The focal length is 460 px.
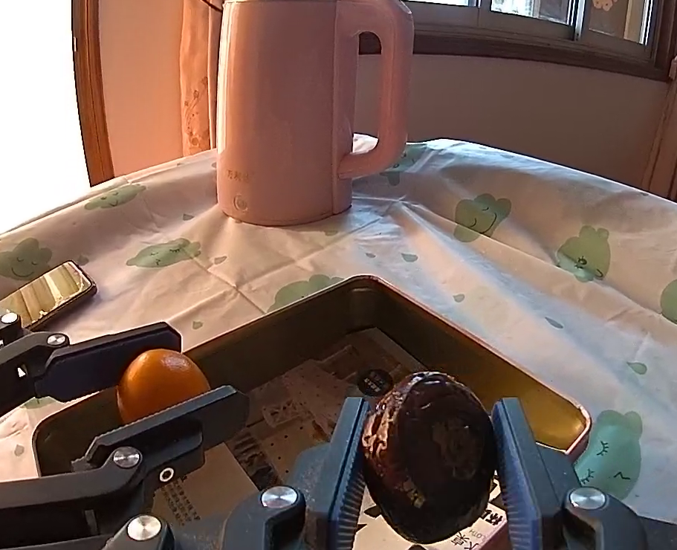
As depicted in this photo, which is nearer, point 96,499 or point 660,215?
point 96,499

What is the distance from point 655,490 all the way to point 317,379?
18.5 cm

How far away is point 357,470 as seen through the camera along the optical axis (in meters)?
0.09

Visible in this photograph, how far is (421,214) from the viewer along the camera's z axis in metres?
0.40

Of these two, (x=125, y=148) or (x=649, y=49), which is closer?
(x=125, y=148)

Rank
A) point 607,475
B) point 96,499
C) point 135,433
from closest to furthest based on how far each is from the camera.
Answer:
point 96,499
point 135,433
point 607,475

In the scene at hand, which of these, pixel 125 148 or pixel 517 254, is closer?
pixel 517 254

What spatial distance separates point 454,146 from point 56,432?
409 mm

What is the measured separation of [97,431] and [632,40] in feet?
7.51

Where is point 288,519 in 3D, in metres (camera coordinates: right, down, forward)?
(-0.011, 0.043, 0.073)

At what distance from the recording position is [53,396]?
5.02 inches

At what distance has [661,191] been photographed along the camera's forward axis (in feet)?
5.85

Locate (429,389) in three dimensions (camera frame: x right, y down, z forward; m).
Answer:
(0.020, 0.026, 0.101)

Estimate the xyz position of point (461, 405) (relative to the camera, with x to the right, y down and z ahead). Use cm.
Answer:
(2.8, 3.0, 10.0)

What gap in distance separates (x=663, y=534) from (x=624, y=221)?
31.7 centimetres

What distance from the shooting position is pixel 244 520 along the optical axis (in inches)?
2.85

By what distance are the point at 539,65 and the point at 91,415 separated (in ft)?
5.20

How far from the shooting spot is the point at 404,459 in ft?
0.29

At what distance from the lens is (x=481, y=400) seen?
0.21 meters

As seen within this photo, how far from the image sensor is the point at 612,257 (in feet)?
1.00

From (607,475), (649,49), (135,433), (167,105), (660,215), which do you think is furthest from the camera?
(649,49)

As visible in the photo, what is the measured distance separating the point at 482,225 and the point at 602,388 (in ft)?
0.59

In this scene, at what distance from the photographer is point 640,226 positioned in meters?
0.30
